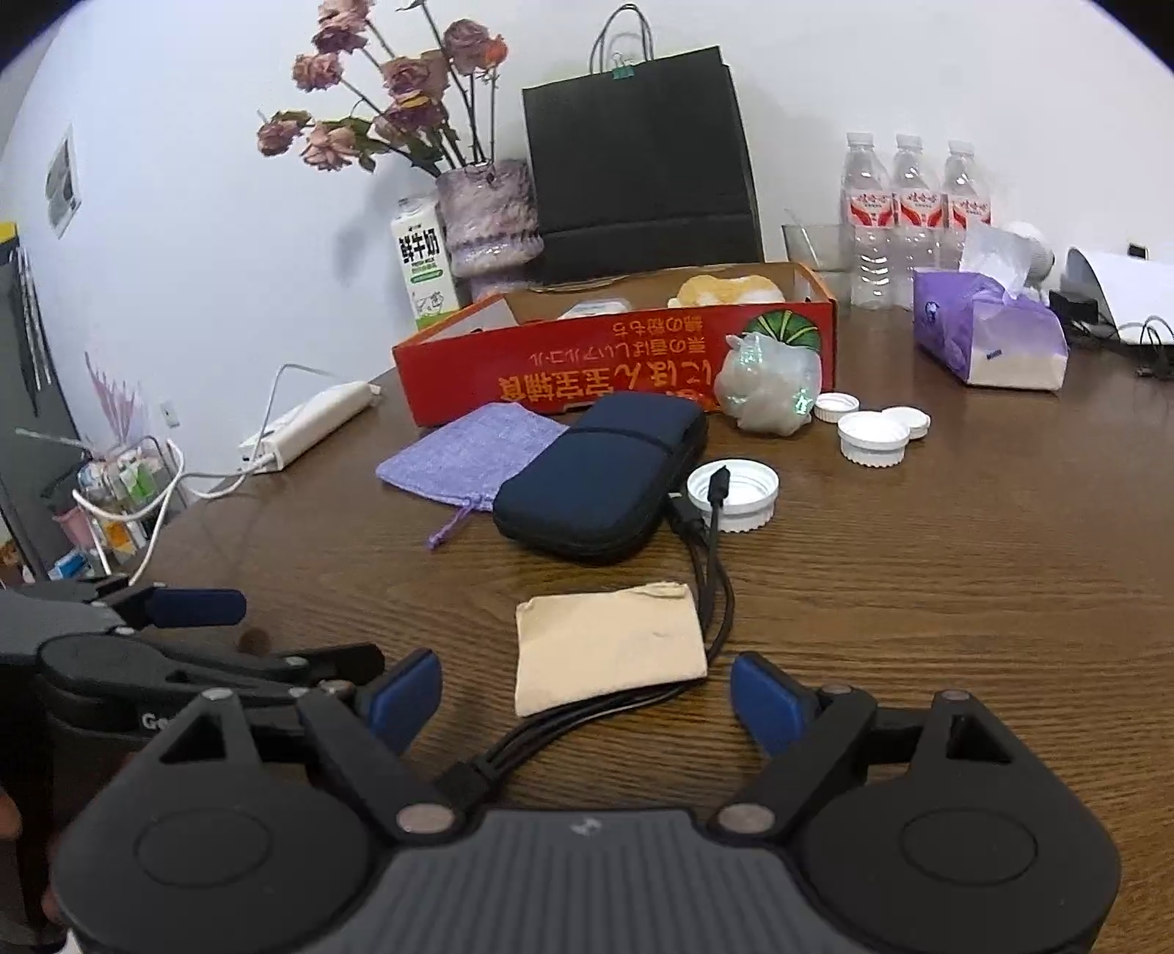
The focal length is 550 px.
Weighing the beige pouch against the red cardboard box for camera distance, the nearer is the beige pouch.
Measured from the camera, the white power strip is 17.1 inches away.
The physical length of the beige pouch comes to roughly 2.3 inches.
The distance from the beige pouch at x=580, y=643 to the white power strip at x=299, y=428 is 15.2 inches.
